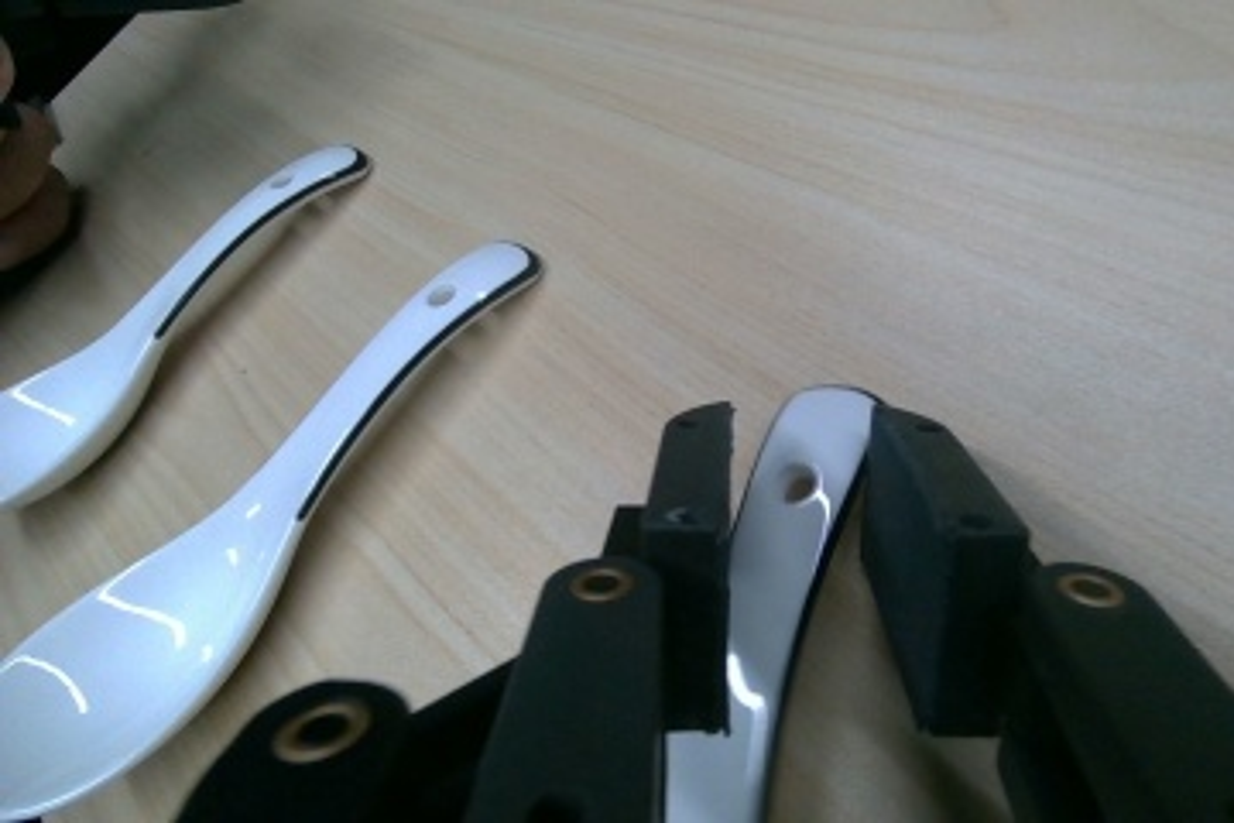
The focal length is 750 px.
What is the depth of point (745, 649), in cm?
10.0
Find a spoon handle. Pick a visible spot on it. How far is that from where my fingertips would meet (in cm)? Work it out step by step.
Where the fingertips would meet: pixel (784, 454), depth: about 11.2 cm
Spoon handle: pixel (498, 269), depth: about 15.5 cm
Forward = object depth - fingertip depth = 15.5 - 11.2 = 4.3 cm
Right of the fingertips: about -5.6 cm
Down from the fingertips: about -3.6 cm
Total distance = sqrt(forward^2 + right^2 + down^2) = sqrt(4.3^2 + (-5.6)^2 + (-3.6)^2) = 7.9 cm
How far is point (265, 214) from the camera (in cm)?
18.7
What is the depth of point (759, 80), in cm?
16.1
